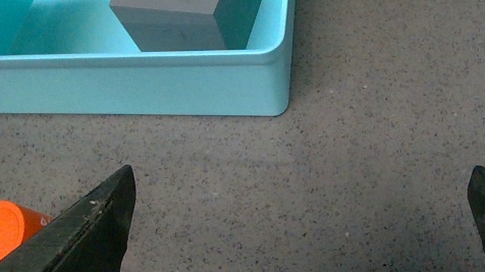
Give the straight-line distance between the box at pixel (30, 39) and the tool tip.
16.4 inches.
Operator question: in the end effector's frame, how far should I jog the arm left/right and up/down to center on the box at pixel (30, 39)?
9.9 inches left; 4.0 inches down.
